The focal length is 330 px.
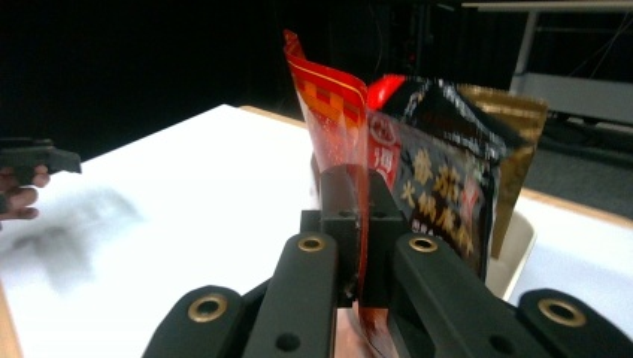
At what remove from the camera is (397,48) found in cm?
182.0

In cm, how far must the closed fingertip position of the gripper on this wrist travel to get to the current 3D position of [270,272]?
27.6

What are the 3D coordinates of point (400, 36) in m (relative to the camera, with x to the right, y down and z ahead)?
(0.506, -0.846, 1.926)

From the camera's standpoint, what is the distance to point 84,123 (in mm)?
1156

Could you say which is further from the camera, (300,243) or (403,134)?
(403,134)

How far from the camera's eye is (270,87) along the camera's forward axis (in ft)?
5.836

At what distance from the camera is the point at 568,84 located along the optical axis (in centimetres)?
137.6

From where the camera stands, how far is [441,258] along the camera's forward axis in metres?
0.067

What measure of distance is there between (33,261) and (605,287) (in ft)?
2.120

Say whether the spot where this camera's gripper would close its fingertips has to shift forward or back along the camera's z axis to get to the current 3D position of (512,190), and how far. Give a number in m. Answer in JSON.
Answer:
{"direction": "forward", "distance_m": 0.146}

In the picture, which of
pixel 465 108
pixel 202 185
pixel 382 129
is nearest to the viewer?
pixel 465 108

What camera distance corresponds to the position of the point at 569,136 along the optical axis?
5.558ft

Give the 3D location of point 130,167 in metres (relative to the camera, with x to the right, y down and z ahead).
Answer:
(-0.343, -0.020, 0.599)

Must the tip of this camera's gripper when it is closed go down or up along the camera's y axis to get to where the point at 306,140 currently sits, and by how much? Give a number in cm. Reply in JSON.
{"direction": "up", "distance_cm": 7.7}

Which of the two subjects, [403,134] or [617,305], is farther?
[617,305]

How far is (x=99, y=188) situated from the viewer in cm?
54.7

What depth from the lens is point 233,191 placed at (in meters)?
0.501

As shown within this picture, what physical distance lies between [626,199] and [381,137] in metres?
1.574

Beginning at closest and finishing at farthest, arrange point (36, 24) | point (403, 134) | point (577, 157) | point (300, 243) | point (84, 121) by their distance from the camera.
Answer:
1. point (300, 243)
2. point (403, 134)
3. point (36, 24)
4. point (84, 121)
5. point (577, 157)

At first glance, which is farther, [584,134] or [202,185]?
[584,134]

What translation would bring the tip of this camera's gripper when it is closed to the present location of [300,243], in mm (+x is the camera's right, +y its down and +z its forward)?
(-12, 8, -41)

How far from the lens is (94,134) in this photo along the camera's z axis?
1190 millimetres

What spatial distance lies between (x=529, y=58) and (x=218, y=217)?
5.170 ft

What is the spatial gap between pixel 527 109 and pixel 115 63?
4.422ft

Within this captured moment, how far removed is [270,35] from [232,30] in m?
0.217

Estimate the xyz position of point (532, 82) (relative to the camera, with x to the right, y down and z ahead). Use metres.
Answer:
(0.981, -0.434, 1.461)
